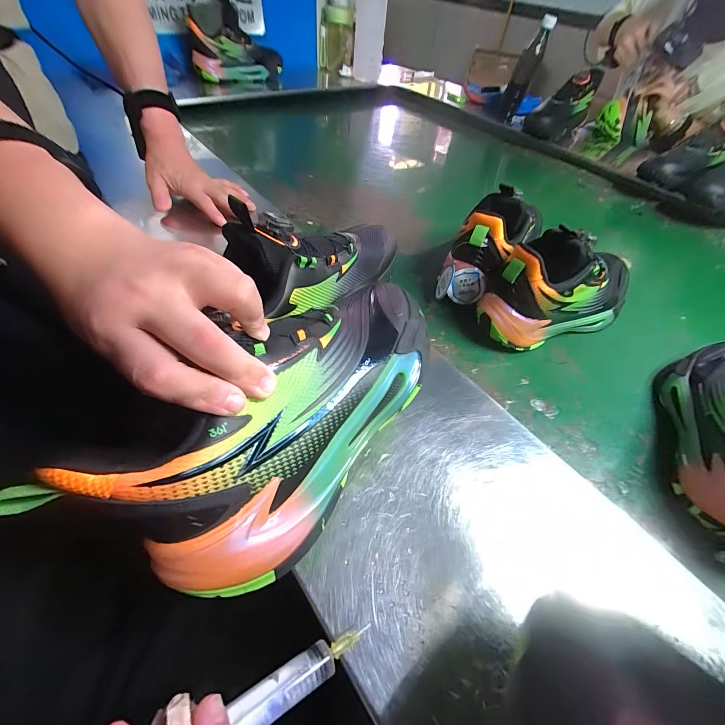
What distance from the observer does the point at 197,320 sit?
0.150 m

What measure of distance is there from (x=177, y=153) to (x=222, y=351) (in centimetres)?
51.4

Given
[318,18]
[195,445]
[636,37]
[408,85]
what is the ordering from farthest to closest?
[408,85], [318,18], [636,37], [195,445]

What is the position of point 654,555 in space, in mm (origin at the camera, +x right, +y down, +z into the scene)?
(228, 151, 254)

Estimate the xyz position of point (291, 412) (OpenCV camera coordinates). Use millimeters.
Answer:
(-42, 29, 190)

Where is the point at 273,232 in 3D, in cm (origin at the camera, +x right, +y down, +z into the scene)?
(-7.0, -10.3, 25.8)

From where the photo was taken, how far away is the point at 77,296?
6.50 inches

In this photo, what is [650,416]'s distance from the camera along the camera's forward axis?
1.237 ft

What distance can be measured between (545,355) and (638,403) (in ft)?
0.373

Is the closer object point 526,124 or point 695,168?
point 695,168

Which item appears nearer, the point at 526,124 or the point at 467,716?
the point at 467,716

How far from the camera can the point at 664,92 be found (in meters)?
0.917

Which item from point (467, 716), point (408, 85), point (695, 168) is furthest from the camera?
point (408, 85)

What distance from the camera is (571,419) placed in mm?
362

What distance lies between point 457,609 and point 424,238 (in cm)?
53.7

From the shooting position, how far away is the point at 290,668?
0.555 ft

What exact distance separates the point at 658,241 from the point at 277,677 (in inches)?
39.76

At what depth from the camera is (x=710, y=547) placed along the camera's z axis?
0.280 metres

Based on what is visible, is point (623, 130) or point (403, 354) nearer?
point (403, 354)

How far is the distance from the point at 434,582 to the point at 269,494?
0.140 m

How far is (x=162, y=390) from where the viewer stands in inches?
5.59

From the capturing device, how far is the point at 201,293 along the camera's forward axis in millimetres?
164

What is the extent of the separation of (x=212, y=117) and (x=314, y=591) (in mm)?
1148
